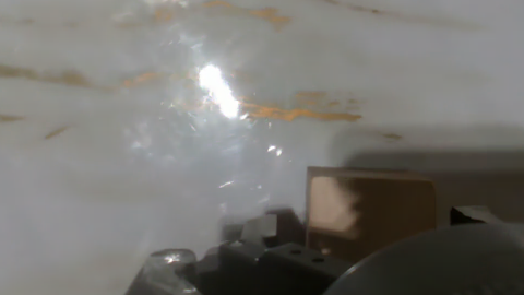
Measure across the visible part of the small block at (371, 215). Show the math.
True size ~ 4.8 cm
Edge pixels: (306, 213), (437, 218)
Size in pixels = sqrt((437 - 306)**2 + (218 - 213)**2) = 131 px
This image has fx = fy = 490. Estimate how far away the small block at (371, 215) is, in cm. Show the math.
Distance from the camera = focal length * true size / size in pixels = 490 * 4.8 / 131 = 18.0 cm
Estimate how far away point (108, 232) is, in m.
0.239
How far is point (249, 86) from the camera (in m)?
0.243
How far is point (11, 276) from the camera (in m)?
0.239
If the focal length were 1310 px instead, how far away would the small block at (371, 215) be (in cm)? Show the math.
Distance from the camera = focal length * true size / size in pixels = 1310 * 4.8 / 131 = 48.0 cm
